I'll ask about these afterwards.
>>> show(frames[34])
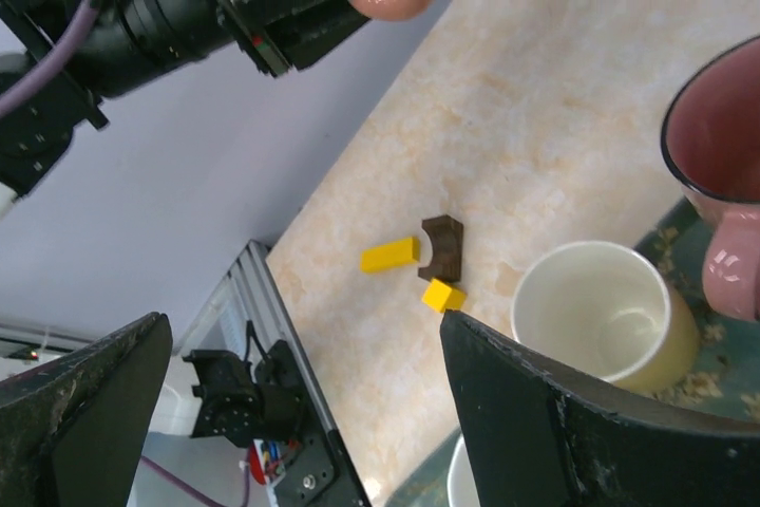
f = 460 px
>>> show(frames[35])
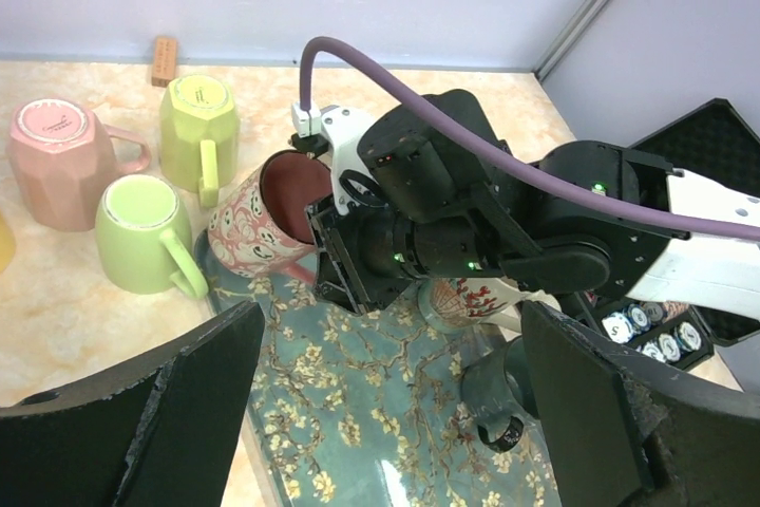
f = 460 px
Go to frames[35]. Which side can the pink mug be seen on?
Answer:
left
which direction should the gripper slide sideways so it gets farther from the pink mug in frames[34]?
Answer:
left
